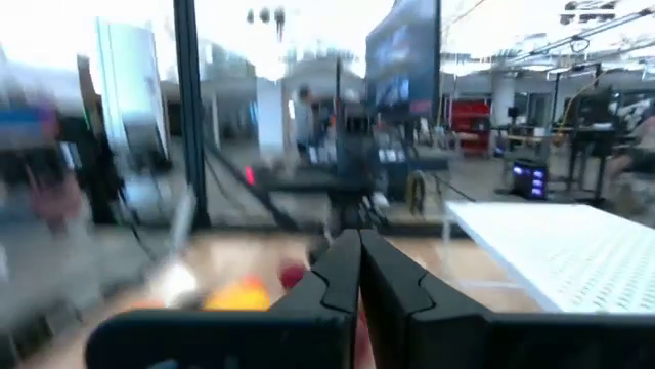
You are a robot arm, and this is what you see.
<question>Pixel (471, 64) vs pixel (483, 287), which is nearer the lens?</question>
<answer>pixel (483, 287)</answer>
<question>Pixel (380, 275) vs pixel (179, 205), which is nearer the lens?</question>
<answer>pixel (380, 275)</answer>
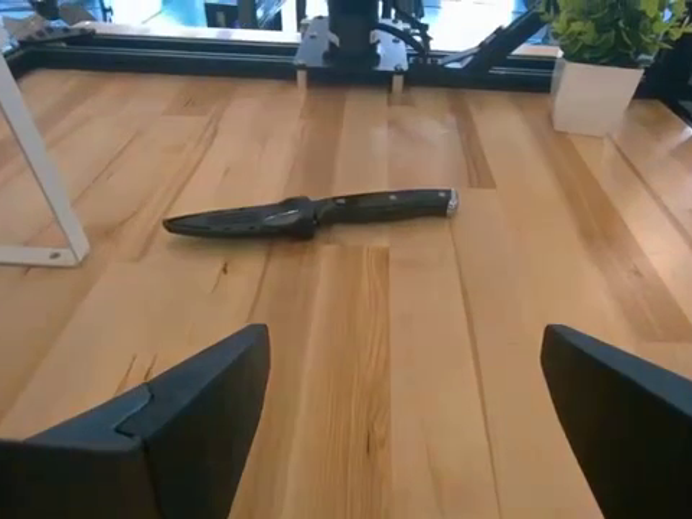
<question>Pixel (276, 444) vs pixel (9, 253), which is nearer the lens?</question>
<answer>pixel (276, 444)</answer>
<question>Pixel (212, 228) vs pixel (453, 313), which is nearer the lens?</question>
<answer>pixel (453, 313)</answer>
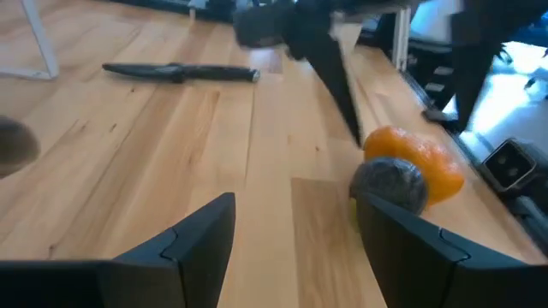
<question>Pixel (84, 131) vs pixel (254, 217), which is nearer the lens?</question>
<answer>pixel (254, 217)</answer>
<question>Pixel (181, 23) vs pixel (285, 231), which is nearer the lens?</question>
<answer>pixel (285, 231)</answer>
